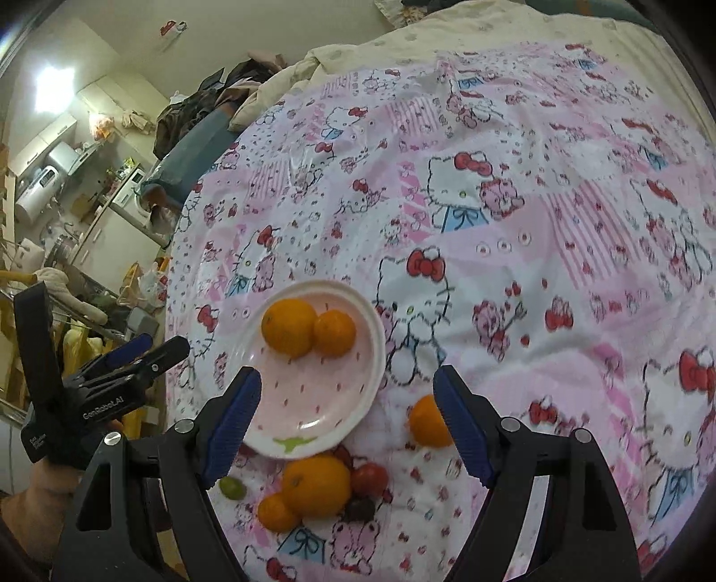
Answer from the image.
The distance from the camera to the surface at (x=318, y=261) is 34.4 centimetres.
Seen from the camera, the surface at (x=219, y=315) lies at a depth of 38.7 centimetres.
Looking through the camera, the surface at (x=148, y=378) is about 14.3 centimetres away.
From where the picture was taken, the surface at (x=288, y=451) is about 21.9 centimetres away.
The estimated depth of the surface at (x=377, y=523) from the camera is 17.0 centimetres.
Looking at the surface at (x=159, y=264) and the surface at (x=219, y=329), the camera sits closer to the surface at (x=219, y=329).
